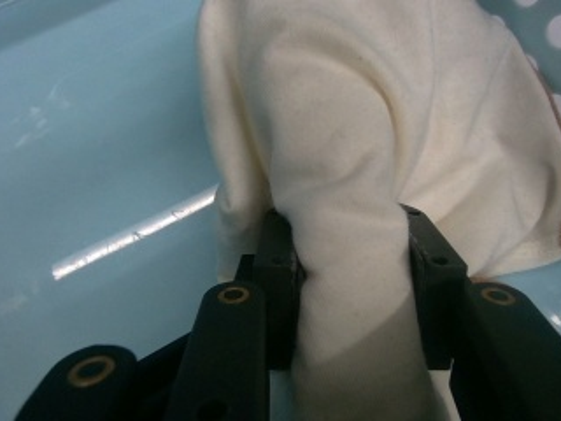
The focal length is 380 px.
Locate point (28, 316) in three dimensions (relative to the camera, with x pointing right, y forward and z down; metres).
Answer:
(-0.081, 0.129, 0.034)

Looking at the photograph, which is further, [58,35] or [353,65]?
[58,35]

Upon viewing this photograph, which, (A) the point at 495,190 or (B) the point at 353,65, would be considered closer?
(B) the point at 353,65

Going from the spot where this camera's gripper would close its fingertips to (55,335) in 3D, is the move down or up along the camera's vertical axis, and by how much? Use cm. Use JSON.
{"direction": "down", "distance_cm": 3.3}

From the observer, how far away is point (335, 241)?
0.075 meters

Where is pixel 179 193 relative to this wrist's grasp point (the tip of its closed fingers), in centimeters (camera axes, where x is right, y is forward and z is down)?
(-5.3, 2.3, -1.3)

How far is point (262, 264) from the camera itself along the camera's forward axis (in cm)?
7.5

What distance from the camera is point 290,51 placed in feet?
0.265

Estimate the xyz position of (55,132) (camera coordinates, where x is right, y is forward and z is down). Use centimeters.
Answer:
(-8.0, 14.1, -2.8)

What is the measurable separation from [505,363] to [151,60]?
0.146 metres

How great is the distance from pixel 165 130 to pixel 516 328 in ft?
0.405

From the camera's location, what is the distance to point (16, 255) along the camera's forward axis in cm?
13.3

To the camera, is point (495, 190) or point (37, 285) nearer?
point (495, 190)

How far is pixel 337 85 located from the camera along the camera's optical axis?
0.080m

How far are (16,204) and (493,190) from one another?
0.153 metres

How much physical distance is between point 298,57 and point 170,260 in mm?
81

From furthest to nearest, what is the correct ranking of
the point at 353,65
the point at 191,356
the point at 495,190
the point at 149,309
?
1. the point at 149,309
2. the point at 495,190
3. the point at 353,65
4. the point at 191,356

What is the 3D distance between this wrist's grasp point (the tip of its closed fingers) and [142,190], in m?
0.071

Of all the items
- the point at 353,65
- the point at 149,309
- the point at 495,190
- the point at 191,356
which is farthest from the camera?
the point at 149,309

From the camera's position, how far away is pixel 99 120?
14.2 cm

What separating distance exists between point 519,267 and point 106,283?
12.9 cm

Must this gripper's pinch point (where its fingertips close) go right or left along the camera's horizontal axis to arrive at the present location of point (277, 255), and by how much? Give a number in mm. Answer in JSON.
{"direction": "left", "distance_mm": 19}

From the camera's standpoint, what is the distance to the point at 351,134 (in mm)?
78

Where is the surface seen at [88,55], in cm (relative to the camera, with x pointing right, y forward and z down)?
(-7.1, 14.6, -5.8)

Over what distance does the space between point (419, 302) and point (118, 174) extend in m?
0.111

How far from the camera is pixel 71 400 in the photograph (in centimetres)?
5.5

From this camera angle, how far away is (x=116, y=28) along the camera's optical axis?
148 mm
